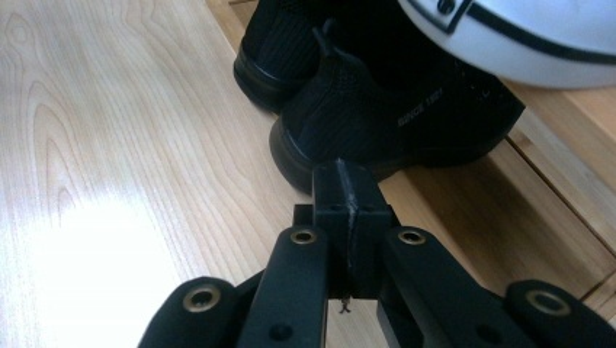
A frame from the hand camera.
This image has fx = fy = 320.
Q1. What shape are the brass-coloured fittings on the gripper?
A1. They are round, like small rings.

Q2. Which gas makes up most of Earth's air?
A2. Nitrogen

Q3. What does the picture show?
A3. A black gripper is pointed at a light wood-grain surface with a pair of black shoes and part of a smooth white object nearby.

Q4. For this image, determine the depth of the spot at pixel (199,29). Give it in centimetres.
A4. 34.6 centimeters.

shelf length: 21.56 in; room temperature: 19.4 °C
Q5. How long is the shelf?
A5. The shelf is 21.56 in long.

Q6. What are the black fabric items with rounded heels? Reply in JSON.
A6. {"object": "shoes"}

